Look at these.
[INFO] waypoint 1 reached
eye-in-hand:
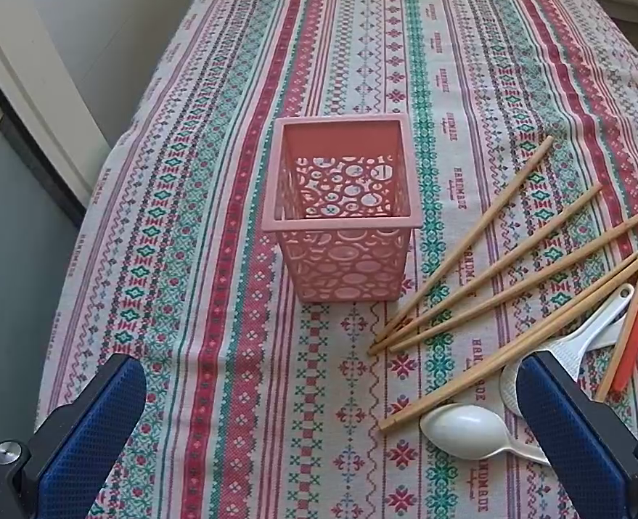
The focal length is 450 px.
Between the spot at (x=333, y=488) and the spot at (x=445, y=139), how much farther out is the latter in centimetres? ~11.9 cm
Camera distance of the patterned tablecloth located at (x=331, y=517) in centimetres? ~23.2 cm
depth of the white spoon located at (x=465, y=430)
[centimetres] ~23.4 cm
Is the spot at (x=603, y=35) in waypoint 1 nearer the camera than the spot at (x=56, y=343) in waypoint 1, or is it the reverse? the spot at (x=56, y=343) in waypoint 1
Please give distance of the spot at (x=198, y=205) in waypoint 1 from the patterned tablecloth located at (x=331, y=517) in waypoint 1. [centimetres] ~25.1 cm
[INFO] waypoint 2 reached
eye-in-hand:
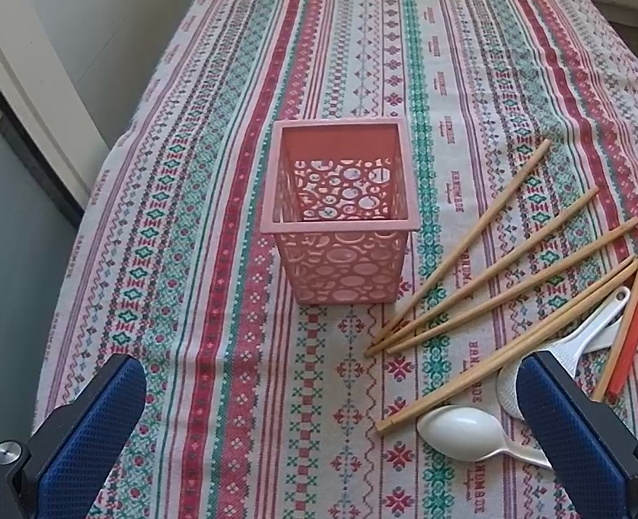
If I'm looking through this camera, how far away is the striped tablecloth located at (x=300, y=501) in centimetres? ~23.9 cm
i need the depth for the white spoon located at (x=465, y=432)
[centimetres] ~23.5 cm
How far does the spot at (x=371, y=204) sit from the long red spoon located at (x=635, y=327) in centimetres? ~21.5 cm
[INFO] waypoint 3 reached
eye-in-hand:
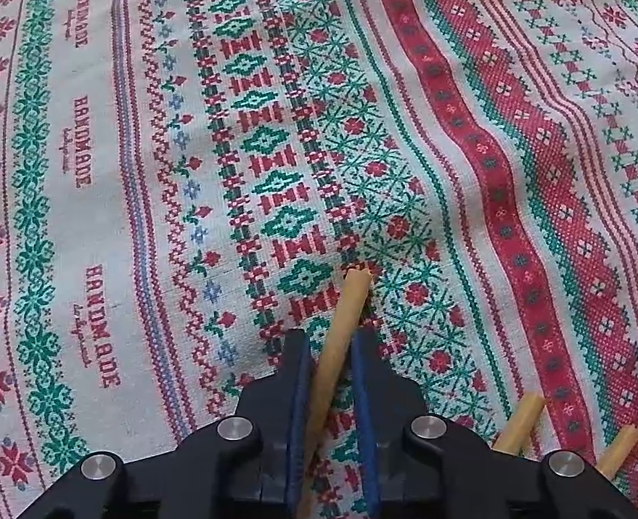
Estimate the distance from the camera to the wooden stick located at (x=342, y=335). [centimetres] ~12.8 cm
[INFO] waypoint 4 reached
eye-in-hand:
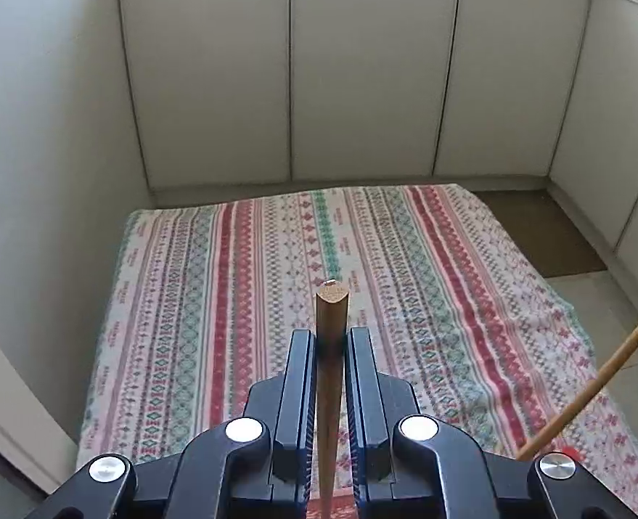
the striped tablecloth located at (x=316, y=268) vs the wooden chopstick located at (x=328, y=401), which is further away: the striped tablecloth
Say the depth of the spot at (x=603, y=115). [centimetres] ~95.6 cm
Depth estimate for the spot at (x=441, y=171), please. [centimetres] ~123.1 cm
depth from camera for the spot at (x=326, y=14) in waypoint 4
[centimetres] ~90.8 cm
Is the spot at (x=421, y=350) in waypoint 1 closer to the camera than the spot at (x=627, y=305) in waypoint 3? nope
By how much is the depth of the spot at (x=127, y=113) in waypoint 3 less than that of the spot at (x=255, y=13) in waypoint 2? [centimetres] 35.7 cm
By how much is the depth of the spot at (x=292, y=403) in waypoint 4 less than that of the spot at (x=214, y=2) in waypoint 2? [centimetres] 44.8 cm
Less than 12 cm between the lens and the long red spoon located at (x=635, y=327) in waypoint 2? nope
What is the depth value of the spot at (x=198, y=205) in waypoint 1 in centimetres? ~35.1 cm
